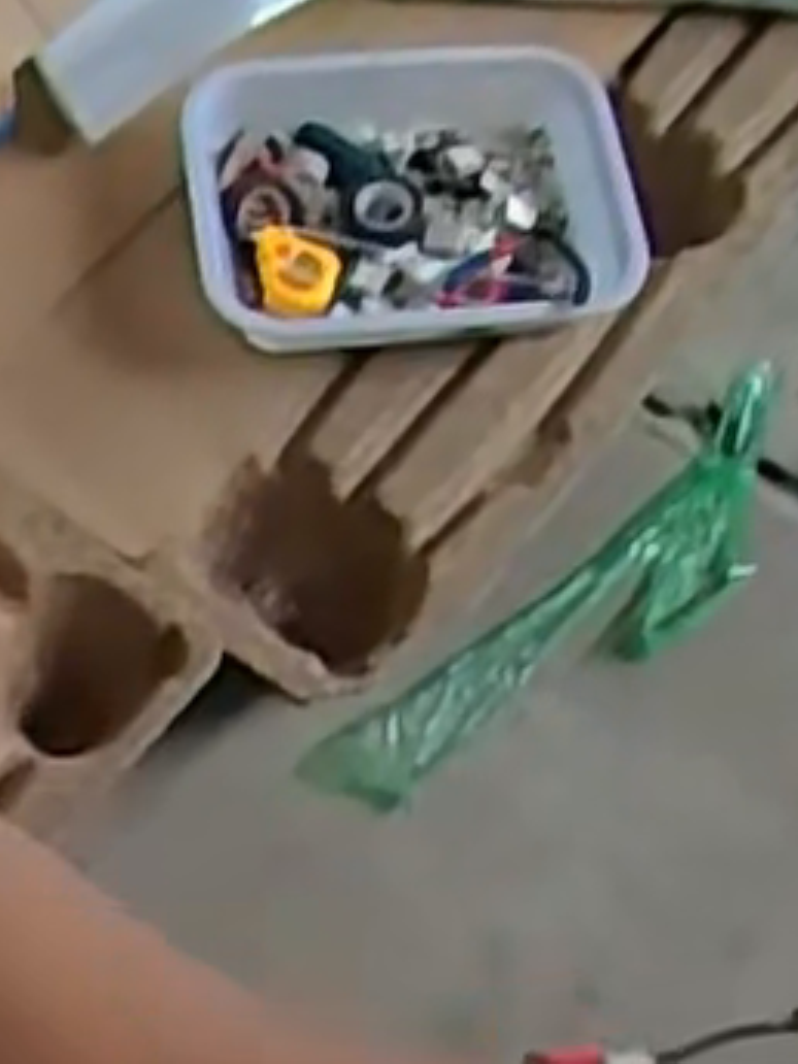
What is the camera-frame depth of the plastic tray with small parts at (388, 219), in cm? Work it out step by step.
Edges: (187, 216), (630, 174)
Actual size parallel to the image plane: about 33.8 cm
Size in pixels = sqrt((630 - 187)^2 + (216 - 174)^2) = 445 px
Focal length: about 1970 px
Distance = focal length * actual size / size in pixels = 1970 * 33.8 / 445 = 149.6 cm
